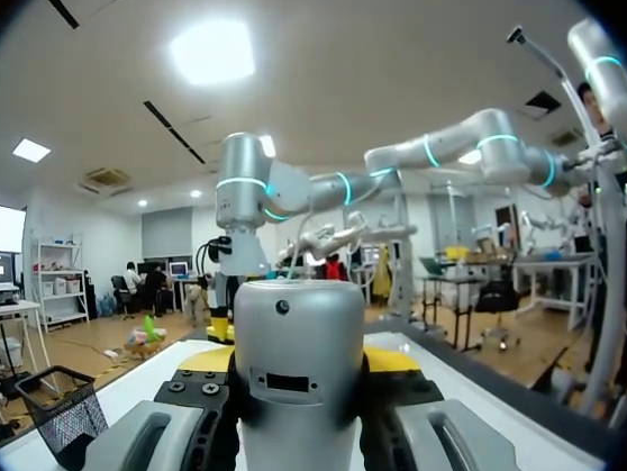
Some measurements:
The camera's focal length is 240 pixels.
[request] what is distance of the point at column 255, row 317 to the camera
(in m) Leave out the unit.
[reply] 0.07
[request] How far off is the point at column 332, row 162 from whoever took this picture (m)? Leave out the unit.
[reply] 3.96
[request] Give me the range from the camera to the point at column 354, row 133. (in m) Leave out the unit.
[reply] 3.04
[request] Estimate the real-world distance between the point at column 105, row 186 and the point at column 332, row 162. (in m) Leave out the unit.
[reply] 4.29
